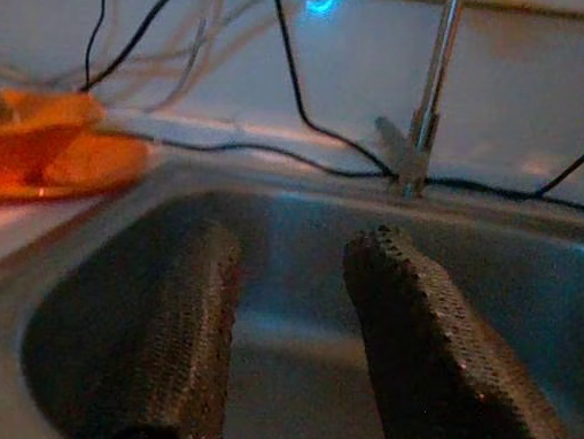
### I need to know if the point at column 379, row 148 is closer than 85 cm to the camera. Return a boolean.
true

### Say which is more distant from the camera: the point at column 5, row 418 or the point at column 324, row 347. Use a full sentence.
Comparing the point at column 5, row 418 with the point at column 324, row 347, the object at greater depth is the point at column 324, row 347.

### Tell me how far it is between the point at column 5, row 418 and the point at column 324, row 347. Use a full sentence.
The Euclidean distance from the point at column 5, row 418 to the point at column 324, row 347 measures 37.2 cm.

